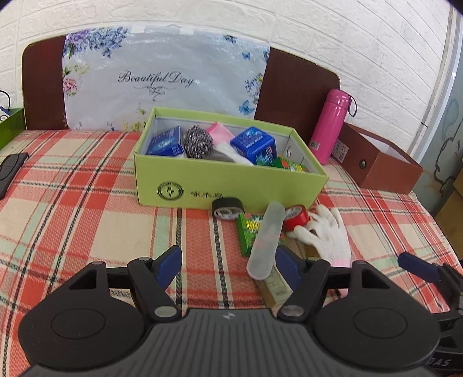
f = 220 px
(1) In the real world, how wide is the blue mint box located at (254, 144)? Tell me briefly.
Solution: Around 0.070 m across.
(2) Of the pink bottle and the lime-green cardboard box located at (166, 181), which lies nearer to the camera? Tell me briefly.
Solution: The lime-green cardboard box sits closer.
